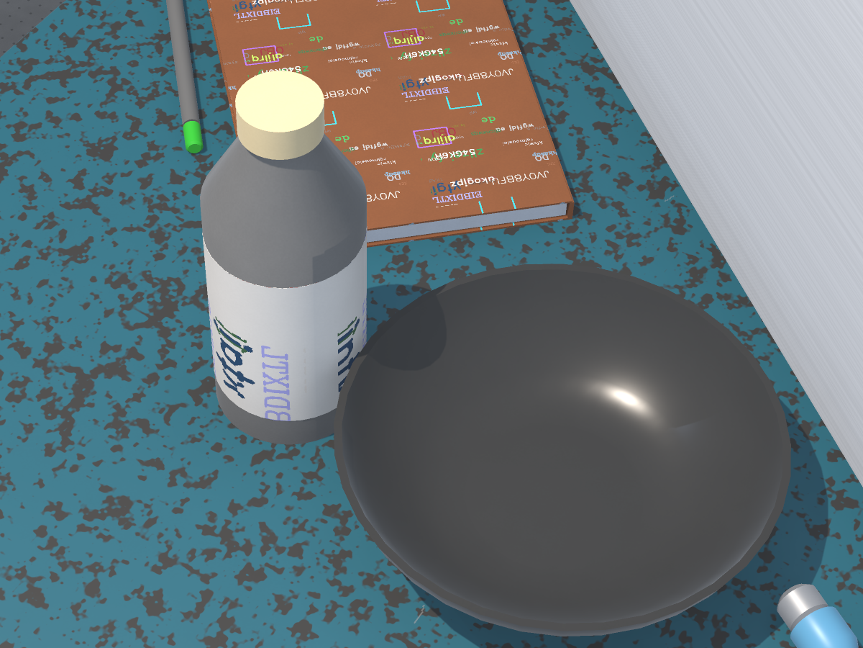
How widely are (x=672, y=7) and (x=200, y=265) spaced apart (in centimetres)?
22.3

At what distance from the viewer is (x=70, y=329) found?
2.688ft

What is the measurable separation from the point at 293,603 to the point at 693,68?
10.94 inches

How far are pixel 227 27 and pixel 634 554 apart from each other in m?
0.325

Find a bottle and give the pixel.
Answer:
(284, 263)

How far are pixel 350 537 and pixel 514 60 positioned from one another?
260 mm

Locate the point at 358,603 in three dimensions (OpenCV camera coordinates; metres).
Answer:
(-0.027, 0.102, 0.740)

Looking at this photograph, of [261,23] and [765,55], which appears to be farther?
[261,23]

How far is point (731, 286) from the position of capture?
2.770ft

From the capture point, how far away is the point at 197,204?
86.6 cm

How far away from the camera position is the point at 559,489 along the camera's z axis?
77.0cm

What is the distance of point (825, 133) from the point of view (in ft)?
2.415

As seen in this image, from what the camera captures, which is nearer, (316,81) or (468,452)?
(468,452)

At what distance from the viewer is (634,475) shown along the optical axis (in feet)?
2.544

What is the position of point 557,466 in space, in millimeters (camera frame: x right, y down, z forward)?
(48, 55, 777)

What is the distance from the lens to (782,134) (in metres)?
0.771

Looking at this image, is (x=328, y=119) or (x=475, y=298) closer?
(x=475, y=298)

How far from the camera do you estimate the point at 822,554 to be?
759 mm
